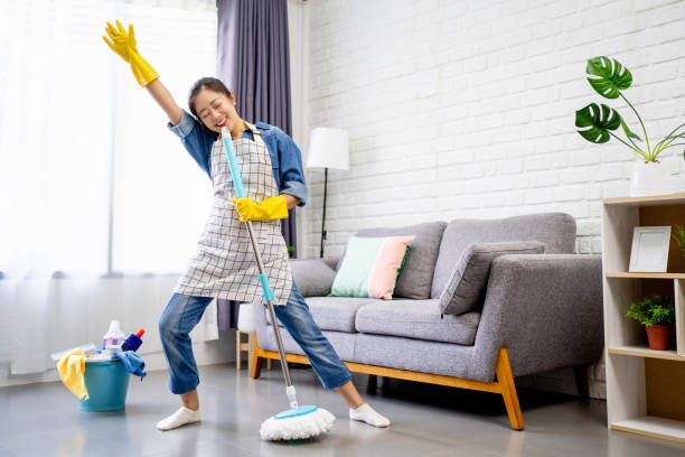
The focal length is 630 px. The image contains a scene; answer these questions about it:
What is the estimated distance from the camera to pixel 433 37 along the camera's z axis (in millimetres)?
3729

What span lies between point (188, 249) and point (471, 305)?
6.88 ft

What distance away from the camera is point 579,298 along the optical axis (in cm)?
263

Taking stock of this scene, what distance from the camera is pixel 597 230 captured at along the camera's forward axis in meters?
2.94

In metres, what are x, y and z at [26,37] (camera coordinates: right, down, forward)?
(-1.68, -1.01, 3.33)

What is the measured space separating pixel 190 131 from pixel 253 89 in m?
2.04

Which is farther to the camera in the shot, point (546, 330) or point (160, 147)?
point (160, 147)

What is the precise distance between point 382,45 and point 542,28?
117 centimetres

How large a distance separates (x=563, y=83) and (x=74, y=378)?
2.63 m

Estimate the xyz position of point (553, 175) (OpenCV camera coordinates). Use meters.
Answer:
(1.05, -0.26, 3.11)

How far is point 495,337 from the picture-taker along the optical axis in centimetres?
235

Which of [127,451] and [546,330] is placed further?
[546,330]

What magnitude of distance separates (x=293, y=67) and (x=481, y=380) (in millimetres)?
2958

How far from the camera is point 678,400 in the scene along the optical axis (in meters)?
2.45

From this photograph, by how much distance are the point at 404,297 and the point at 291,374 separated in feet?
2.87

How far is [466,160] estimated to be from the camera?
350 cm

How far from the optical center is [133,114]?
3748 mm

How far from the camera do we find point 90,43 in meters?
3.57

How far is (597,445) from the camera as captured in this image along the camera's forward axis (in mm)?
2139

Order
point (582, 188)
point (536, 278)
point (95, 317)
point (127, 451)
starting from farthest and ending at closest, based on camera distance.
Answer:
point (95, 317)
point (582, 188)
point (536, 278)
point (127, 451)

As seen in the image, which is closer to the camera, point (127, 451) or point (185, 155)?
point (127, 451)

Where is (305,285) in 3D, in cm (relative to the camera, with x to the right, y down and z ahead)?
(-21, 31, 348)

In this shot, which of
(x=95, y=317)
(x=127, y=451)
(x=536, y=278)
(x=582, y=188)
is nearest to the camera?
(x=127, y=451)
